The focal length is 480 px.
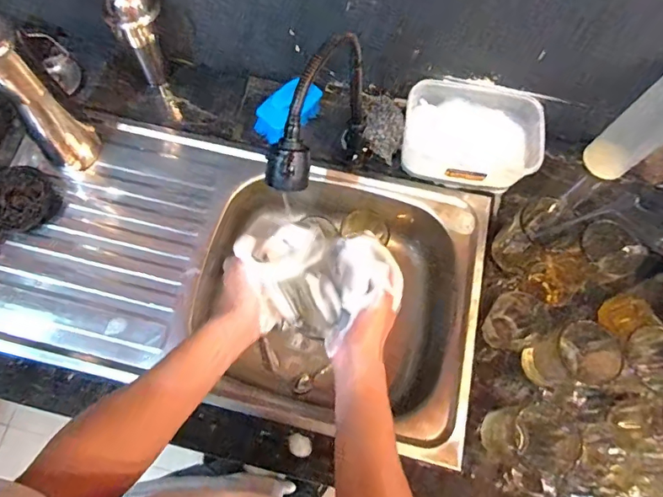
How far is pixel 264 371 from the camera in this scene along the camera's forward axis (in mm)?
754

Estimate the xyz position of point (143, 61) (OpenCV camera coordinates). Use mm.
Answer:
(-313, -312, 772)

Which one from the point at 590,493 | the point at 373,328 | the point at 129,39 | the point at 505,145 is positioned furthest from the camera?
the point at 505,145

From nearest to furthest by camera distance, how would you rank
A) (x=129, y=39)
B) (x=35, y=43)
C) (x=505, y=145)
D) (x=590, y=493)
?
(x=35, y=43), (x=590, y=493), (x=129, y=39), (x=505, y=145)

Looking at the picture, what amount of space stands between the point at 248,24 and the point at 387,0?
22.5cm

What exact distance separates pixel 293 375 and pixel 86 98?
22.71 inches

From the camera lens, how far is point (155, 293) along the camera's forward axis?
672 mm

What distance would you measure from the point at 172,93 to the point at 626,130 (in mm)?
708

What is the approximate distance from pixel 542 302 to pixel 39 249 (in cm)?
72.7

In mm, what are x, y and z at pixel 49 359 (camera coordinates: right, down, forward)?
(-387, 152, 626)

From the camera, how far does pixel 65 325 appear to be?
64.5cm

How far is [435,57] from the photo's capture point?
722mm

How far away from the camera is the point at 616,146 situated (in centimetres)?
76.5

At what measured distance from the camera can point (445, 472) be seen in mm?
632

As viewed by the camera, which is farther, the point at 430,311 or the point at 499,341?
the point at 430,311

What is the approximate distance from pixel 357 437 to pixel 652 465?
1.246ft

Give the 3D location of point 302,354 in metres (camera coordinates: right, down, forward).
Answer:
(-0.048, 0.173, 0.781)

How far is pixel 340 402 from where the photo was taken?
49.4 centimetres

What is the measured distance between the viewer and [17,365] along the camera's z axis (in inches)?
24.61

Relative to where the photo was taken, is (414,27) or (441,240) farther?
(441,240)

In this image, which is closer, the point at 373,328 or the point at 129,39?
the point at 373,328

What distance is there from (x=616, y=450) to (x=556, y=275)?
22.9cm

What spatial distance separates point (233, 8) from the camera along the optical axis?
0.733 m
